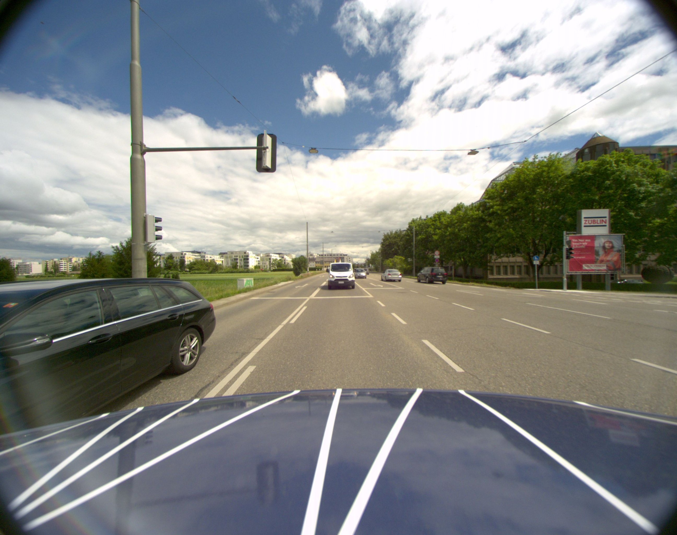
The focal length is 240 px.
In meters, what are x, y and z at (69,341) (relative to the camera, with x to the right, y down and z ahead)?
(-2.71, 0.72, 2.38)

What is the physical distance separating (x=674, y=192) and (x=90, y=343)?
32.4m

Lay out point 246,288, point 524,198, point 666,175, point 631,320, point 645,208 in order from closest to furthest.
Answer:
point 631,320 → point 246,288 → point 666,175 → point 645,208 → point 524,198

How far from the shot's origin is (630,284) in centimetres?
2093

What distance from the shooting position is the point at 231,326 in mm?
7090

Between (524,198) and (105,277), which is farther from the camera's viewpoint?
(524,198)

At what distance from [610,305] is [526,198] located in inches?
826

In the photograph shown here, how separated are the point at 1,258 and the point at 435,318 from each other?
36974 mm

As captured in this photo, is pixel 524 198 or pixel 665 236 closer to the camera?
pixel 665 236

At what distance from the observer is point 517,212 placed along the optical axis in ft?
97.1

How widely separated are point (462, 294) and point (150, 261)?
24.3m

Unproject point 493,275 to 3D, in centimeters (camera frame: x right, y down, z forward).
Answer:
(2710, 102, 4199)

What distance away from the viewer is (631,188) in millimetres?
20056

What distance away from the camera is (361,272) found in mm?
36038

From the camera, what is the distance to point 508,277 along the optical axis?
41838 mm

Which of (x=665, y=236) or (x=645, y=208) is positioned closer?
(x=665, y=236)

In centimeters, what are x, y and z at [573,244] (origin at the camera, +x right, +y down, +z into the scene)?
(1934, -216, 1969)

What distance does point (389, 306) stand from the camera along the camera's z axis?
10.1m

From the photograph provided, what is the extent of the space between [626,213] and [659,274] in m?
9.45

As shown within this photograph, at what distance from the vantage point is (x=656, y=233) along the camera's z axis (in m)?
22.7

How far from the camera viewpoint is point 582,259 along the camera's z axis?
772 inches

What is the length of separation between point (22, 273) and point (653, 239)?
55.5 metres

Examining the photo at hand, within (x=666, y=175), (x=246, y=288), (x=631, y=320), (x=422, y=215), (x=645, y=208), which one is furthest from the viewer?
(x=422, y=215)
